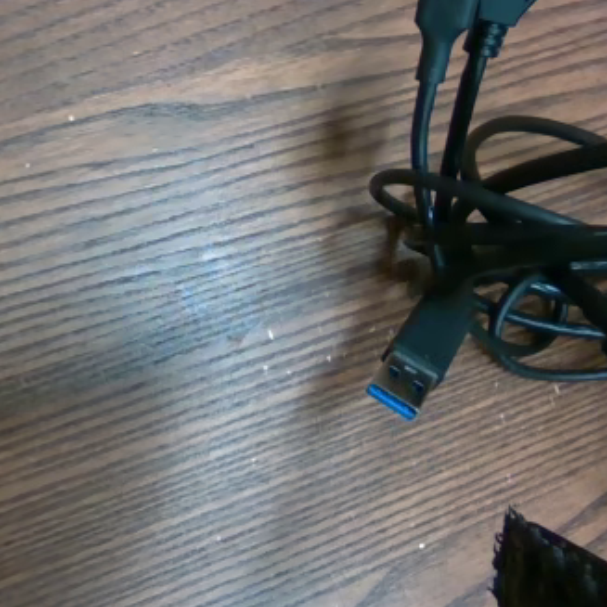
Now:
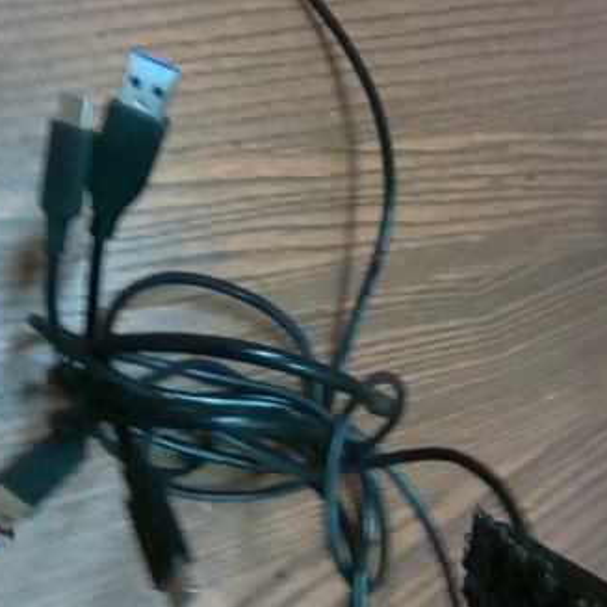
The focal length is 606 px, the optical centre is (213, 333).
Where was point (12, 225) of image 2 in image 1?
[312, 94]
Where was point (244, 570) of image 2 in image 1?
[606, 459]
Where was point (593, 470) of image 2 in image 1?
out of view
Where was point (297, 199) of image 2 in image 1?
out of view
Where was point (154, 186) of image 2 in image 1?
hidden
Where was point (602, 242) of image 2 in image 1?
out of view
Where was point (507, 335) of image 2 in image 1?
out of view
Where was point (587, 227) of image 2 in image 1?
out of view
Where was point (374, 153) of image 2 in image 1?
out of view
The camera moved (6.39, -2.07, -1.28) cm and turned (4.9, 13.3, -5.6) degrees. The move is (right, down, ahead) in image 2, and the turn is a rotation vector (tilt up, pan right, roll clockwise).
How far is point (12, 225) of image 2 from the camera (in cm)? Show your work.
Same point in image 1: (312, 94)
Lens distortion: small
Without the rotation = (312, 94) rotated by (-4.9, -13.3, 5.6) degrees = (189, 159)
Disparity in x = 189 - 12 = 177 px
Pixels from centre = 189 - 213 = -24 px
Depth = (focal length * move right - pixels from centre * move ahead) / disparity = (606 * 6.39 - (-24) * (-1.28)) / 177 = (3872.34 - 30.72) / 177 = 3841.62 / 177 = 21.7 cm
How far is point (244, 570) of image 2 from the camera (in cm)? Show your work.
Same point in image 1: (606, 459)
Lens distortion: small
Without the rotation = (606, 459) rotated by (-4.9, -13.3, 5.6) degrees = (421, 526)
Disparity in x = 421 - 244 = 177 px
Pixels from centre = 421 - 213 = 208 px
Depth = (focal length * move right - pixels from centre * move ahead) / disparity = (606 * 6.39 - 208 * (-1.28)) / 177 = (3872.34 - (-266.24)) / 177 = 4138.58 / 177 = 23.4 cm
